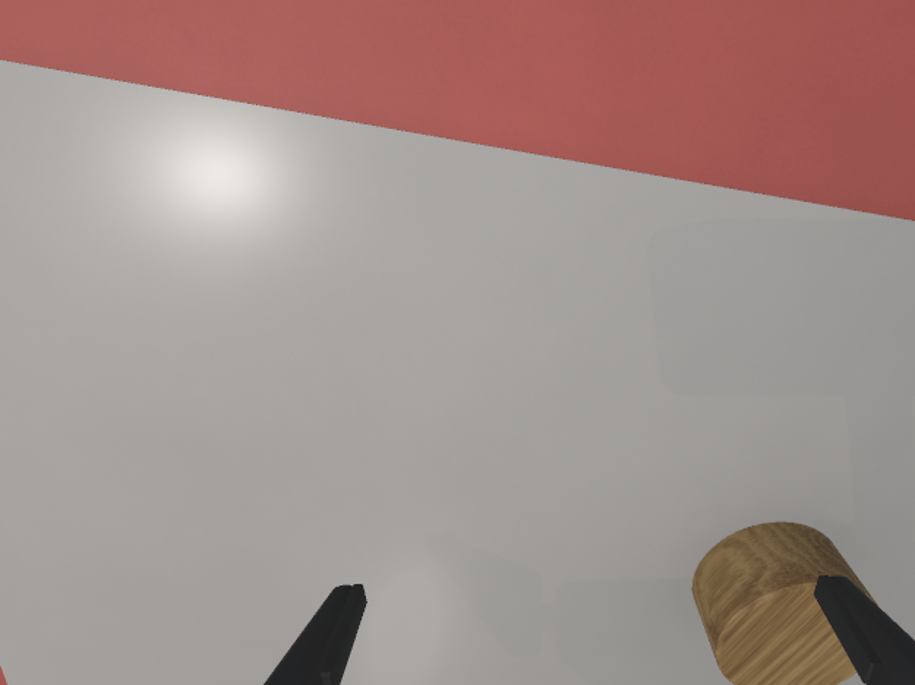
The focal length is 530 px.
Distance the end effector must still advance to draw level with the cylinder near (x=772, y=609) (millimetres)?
10 millimetres.
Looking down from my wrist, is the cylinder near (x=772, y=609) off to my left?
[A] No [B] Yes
A
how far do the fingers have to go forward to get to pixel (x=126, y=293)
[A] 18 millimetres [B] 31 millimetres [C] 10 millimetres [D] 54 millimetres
B
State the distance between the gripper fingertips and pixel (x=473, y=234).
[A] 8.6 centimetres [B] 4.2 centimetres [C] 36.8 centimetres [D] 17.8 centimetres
A
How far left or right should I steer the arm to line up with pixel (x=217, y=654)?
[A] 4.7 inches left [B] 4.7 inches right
A
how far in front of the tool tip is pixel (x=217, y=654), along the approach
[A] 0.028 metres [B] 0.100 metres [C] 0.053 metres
A
